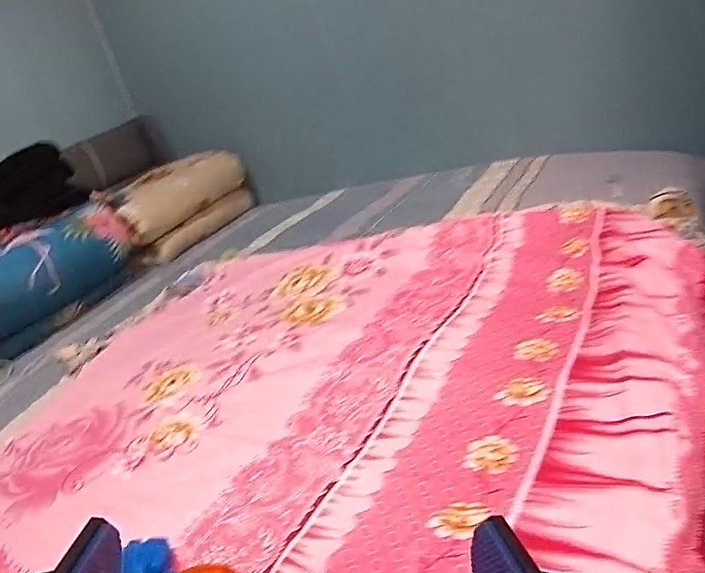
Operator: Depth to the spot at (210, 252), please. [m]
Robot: 1.80
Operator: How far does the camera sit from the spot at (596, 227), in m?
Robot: 0.77
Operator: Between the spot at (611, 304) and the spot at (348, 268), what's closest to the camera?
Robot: spot at (611, 304)
